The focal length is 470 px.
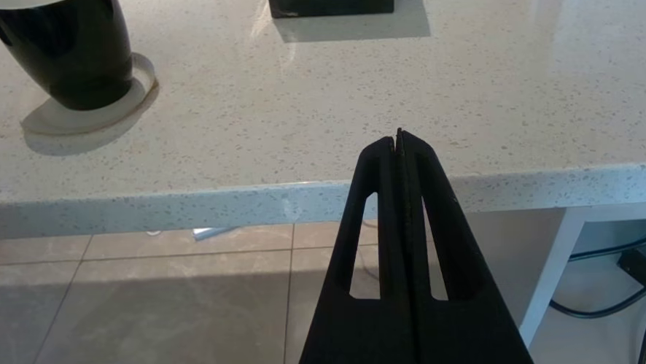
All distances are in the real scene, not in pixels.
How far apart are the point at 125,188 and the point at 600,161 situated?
0.303 meters

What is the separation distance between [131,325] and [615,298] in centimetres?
105.6

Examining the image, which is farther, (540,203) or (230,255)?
(230,255)

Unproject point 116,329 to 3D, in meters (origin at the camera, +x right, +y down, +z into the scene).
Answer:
(-0.500, 0.358, 1.194)

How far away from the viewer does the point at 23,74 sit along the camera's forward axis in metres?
0.427

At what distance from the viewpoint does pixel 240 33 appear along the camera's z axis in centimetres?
42.9

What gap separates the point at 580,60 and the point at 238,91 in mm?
272

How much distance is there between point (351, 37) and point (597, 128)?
0.214 m

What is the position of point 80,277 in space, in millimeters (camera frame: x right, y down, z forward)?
(-641, 253, 1306)

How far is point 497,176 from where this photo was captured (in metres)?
0.286

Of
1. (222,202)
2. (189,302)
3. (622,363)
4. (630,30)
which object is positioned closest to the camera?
(222,202)

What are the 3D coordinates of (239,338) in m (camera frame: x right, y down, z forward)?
(-0.194, 0.369, 1.139)

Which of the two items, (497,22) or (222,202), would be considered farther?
(497,22)

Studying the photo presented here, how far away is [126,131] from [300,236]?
3.220 ft

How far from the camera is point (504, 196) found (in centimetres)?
29.9

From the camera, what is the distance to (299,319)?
1153 millimetres

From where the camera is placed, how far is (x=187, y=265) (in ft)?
4.225

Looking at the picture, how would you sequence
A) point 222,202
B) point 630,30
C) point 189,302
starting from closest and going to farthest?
point 222,202
point 630,30
point 189,302

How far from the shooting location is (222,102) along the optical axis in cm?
35.7

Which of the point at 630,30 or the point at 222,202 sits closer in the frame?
the point at 222,202

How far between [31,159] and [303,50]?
8.54 inches

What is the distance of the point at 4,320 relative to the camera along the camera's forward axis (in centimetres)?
124.9

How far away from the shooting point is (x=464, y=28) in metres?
0.409
